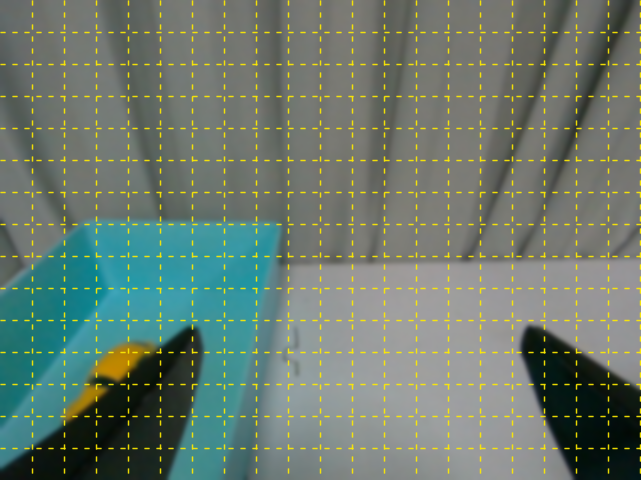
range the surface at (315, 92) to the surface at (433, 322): 29.7 centimeters
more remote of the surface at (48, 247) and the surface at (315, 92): the surface at (48, 247)
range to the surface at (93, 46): 39.5 centimeters
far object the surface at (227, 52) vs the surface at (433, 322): the surface at (433, 322)
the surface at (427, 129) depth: 44.9 centimeters
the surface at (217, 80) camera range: 42.2 centimeters
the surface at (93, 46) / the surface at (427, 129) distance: 35.7 centimeters
